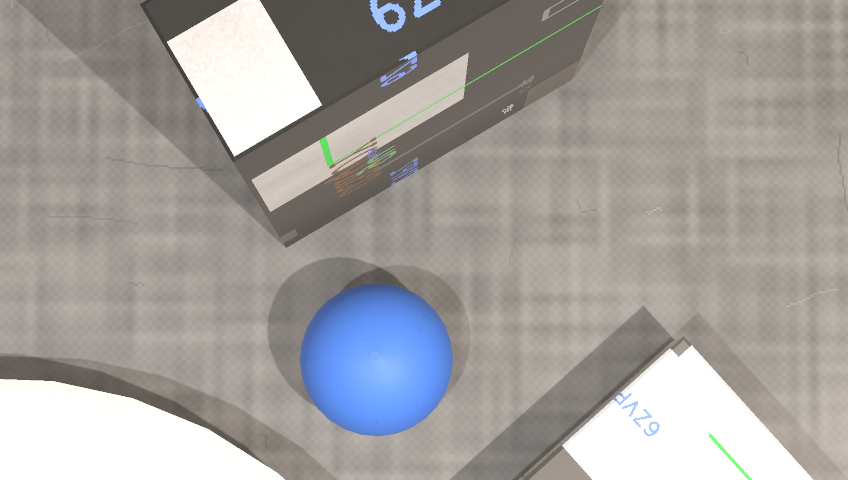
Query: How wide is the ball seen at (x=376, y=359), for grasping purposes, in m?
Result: It's about 0.039 m across.
